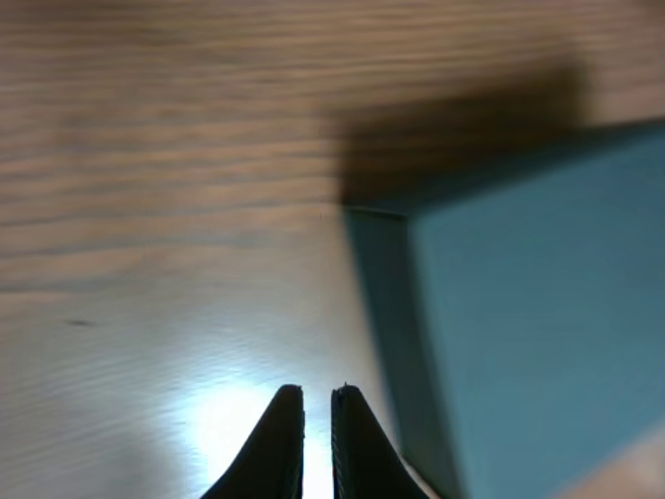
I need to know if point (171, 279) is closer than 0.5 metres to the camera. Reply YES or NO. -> YES.
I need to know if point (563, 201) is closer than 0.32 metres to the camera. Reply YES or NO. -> YES.
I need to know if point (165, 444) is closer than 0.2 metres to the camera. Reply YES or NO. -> NO.
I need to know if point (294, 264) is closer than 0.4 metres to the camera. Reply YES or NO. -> YES.
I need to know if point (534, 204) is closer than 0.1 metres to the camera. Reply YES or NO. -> NO.
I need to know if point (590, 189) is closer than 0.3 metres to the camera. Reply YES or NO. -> YES.
